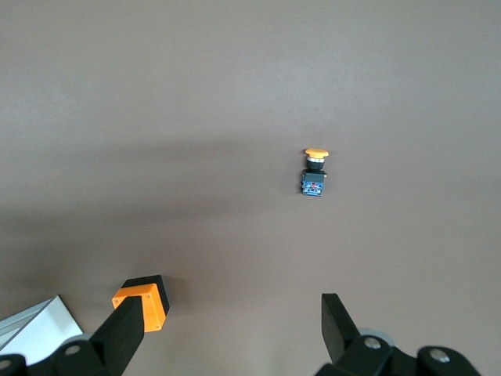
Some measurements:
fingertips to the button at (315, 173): 379 millimetres
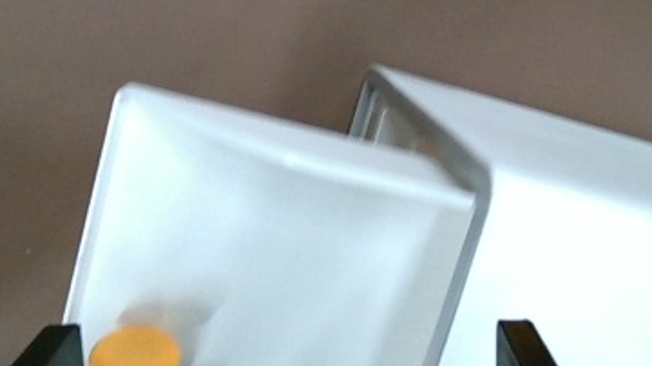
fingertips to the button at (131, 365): 167 millimetres
